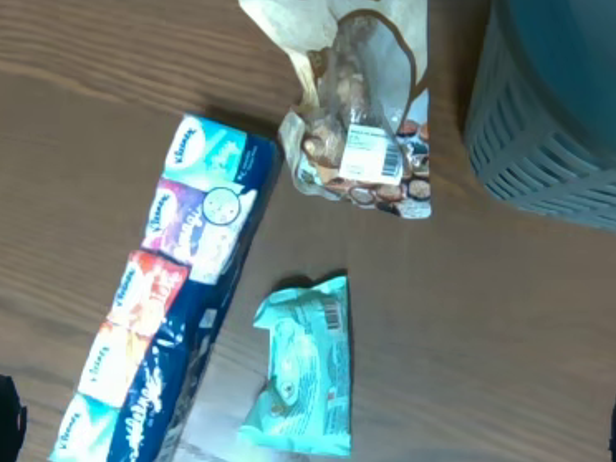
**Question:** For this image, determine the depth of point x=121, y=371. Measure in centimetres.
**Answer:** Estimated at 36.5 cm.

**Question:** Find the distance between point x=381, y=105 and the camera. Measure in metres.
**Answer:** Close to 0.417 m.

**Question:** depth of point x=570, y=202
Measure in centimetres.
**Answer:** Its depth is about 31.5 cm.

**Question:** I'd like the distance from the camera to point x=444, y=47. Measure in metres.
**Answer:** Looks like 0.442 m.

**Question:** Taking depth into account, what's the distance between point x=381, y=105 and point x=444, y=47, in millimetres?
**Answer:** About 81 mm apart.

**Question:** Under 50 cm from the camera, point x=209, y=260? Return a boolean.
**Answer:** True

